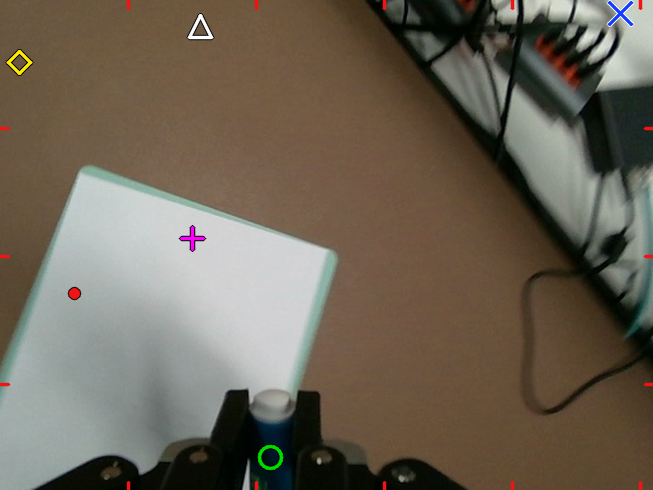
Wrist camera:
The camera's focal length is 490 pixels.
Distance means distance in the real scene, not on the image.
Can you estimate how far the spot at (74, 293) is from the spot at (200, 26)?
About 0.246 metres.
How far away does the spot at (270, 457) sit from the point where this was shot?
Roughly 0.147 metres from the viewpoint.
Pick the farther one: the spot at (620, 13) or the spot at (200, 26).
The spot at (620, 13) is further.
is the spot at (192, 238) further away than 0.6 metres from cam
No
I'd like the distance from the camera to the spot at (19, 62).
Depth: 0.377 metres.
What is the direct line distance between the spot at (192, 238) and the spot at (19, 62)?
Close to 0.194 metres.
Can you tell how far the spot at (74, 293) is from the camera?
Depth: 0.373 metres.
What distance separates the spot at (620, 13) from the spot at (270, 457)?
Around 0.580 metres.
